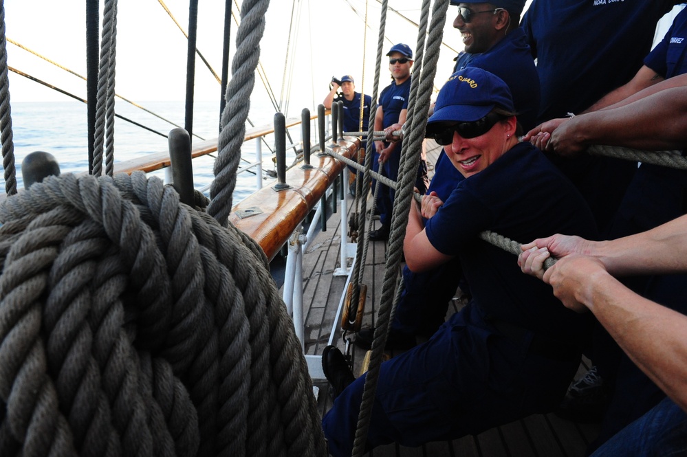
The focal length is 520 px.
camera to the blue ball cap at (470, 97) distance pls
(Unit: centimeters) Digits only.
125.7
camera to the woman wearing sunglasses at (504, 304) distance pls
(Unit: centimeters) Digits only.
121.5
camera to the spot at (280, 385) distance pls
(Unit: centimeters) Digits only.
63.6
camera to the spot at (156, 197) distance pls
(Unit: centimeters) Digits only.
58.5
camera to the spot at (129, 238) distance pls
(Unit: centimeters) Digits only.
54.6
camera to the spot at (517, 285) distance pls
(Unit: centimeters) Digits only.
119.0
